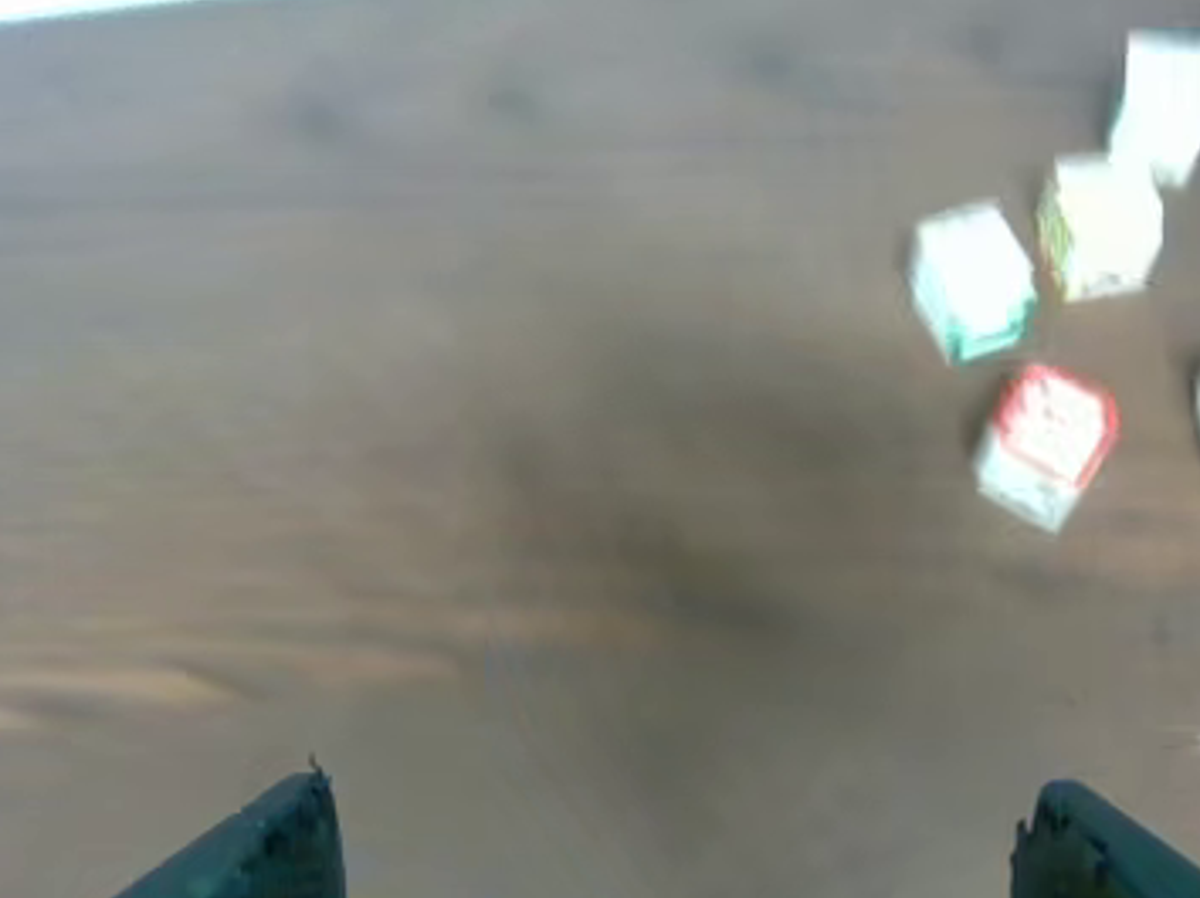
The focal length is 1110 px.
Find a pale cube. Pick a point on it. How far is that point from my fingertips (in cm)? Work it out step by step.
Where the fingertips would meet: at (671, 838), depth ≈ 9.5 cm
Pale cube: at (1100, 215), depth ≈ 38.0 cm
Forward = object depth - fingertip depth = 38.0 - 9.5 = 28.5 cm
Right of the fingertips ≈ 14.5 cm
Down from the fingertips ≈ -11.5 cm
Straight-line distance = √(forward² + right² + down²) = √(28.5² + 14.5² + (-11.5)²) = 34.0 cm
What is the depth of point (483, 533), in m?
0.363
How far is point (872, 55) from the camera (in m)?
0.465
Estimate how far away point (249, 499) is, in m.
0.373
